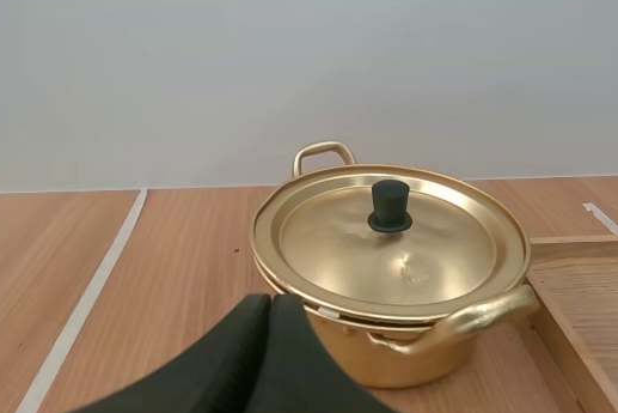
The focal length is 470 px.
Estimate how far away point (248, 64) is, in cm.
43.3
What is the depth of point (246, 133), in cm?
46.7
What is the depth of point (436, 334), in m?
0.210
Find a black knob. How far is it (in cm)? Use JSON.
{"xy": [389, 206], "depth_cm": 27.3}
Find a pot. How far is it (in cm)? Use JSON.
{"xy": [410, 332], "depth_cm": 21.7}
